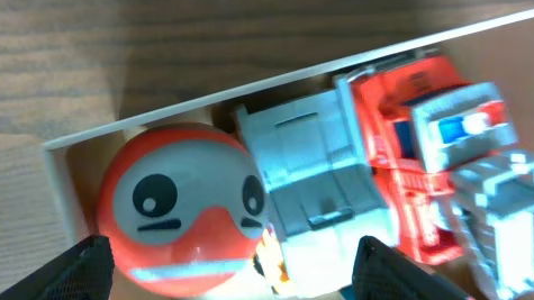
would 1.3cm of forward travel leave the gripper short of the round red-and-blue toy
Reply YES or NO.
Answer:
YES
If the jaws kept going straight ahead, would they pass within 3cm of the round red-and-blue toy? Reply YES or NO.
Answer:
YES
